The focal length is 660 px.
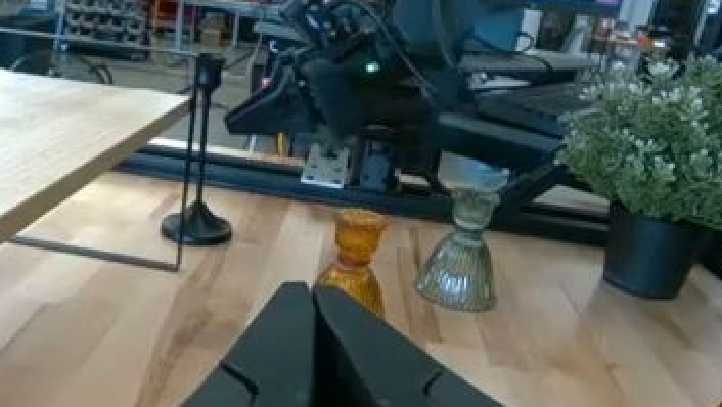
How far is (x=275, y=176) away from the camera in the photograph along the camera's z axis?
29.56 inches

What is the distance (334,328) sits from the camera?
3.44 inches

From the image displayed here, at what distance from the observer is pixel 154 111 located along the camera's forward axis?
18.02 inches

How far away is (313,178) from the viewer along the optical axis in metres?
0.774

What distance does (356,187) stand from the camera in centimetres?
78.3

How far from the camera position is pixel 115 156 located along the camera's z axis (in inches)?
14.86

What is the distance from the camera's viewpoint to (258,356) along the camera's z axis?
7.6 centimetres

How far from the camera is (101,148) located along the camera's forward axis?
14.22 inches
